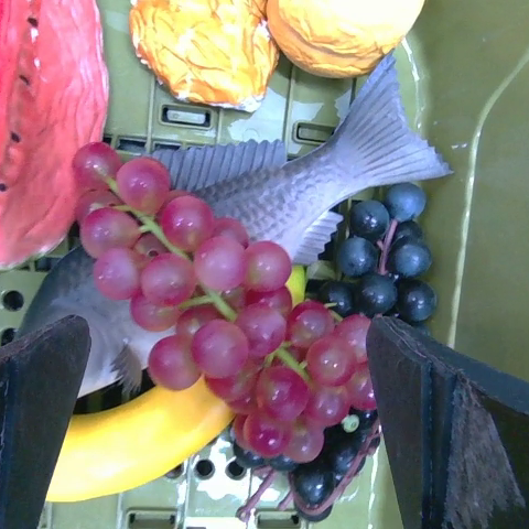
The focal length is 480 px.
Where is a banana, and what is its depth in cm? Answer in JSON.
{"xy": [130, 441], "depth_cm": 19.2}
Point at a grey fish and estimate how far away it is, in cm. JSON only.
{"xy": [277, 193], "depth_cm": 19.1}
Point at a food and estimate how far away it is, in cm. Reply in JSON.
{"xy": [40, 90], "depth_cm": 17.0}
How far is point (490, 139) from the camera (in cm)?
19.0
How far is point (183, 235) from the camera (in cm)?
15.9
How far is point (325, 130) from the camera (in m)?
0.231
